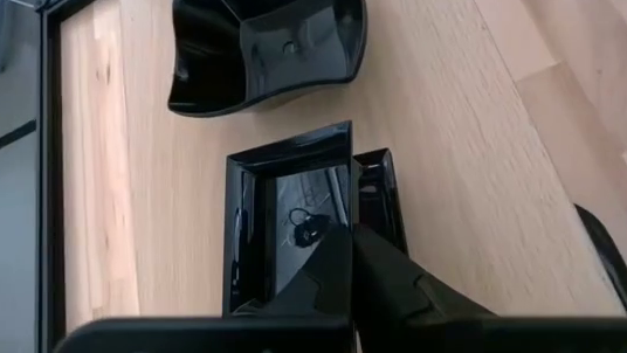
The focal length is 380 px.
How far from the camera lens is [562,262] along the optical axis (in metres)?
0.126

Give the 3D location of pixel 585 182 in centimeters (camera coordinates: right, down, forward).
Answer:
(18.6, 0.4, 25.5)

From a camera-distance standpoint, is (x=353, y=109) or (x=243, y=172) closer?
(x=243, y=172)

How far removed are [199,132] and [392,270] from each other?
15.2cm

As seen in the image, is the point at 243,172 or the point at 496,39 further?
the point at 496,39

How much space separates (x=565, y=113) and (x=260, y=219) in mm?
248

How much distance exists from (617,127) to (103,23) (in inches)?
22.65

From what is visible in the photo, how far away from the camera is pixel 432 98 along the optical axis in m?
0.157

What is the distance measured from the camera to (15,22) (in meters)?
2.271

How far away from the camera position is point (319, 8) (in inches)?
7.16

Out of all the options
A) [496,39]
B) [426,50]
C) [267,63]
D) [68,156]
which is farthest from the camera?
[68,156]

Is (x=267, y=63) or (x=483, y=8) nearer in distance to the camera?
(x=267, y=63)

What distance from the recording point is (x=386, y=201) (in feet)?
0.433

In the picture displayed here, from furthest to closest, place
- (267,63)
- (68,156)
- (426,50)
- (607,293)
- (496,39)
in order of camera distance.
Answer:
(68,156), (496,39), (267,63), (426,50), (607,293)

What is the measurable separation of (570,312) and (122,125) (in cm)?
45.7

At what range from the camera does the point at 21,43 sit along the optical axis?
218.0cm

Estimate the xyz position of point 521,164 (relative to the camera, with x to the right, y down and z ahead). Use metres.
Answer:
(0.077, -0.005, 0.138)

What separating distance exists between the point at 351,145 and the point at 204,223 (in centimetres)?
9.5

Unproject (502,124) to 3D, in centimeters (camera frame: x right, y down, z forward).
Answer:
(7.3, -2.0, 14.4)

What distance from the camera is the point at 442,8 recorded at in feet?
0.543

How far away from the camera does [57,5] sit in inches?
20.95

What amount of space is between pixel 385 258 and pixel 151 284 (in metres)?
0.149

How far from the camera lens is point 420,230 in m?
0.146
